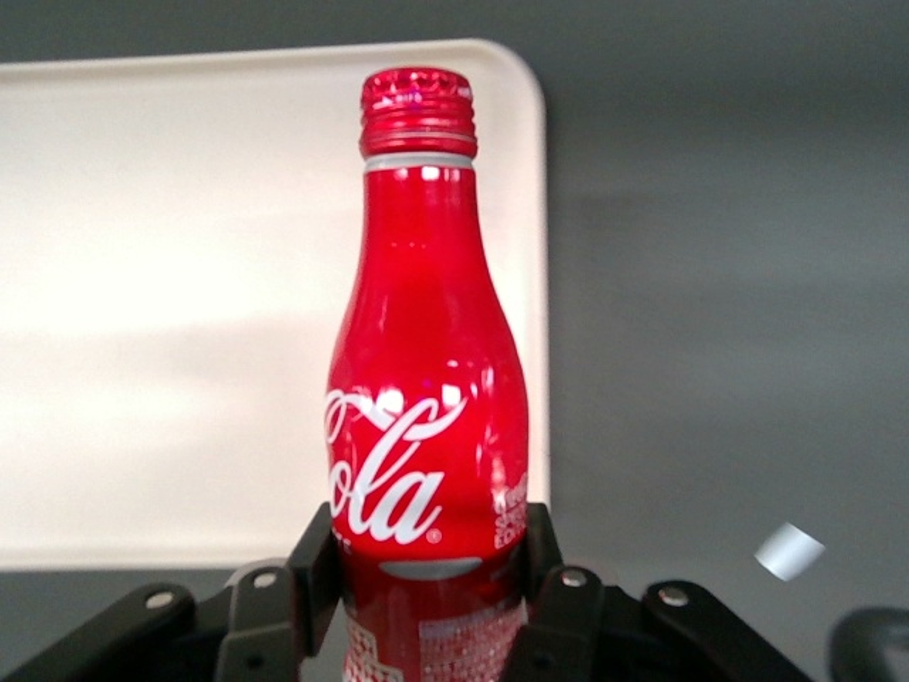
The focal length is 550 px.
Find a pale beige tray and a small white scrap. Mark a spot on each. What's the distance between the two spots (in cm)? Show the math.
Pale beige tray: pixel (171, 284), depth ≈ 29.5 cm
Small white scrap: pixel (787, 551), depth ≈ 31.1 cm
Gap across the image ≈ 37.6 cm
Depth gap = 31.1 − 29.5 = 1.6 cm
Total distance = √(gap across the image² + depth gap²) = √(37.6² + 1.6²) = 37.6 cm
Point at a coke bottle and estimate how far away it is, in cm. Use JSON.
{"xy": [425, 384], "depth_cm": 11.6}
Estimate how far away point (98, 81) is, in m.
0.278
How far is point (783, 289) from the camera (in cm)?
28.9
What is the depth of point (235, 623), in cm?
9.2
